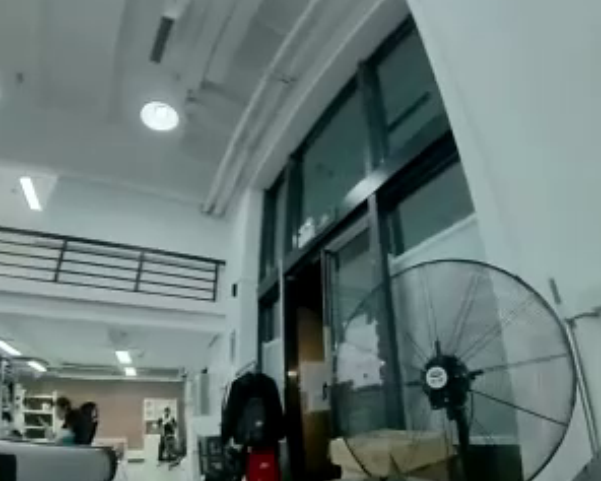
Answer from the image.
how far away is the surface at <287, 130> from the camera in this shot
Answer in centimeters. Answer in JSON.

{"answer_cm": 418.8}

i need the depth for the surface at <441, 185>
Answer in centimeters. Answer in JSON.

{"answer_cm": 189.6}

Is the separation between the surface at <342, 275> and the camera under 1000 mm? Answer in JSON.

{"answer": false}

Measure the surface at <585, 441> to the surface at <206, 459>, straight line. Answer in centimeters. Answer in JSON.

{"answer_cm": 397.2}

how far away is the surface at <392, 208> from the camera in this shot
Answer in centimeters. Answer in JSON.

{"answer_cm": 227.6}

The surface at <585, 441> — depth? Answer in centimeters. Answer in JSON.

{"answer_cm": 48.3}

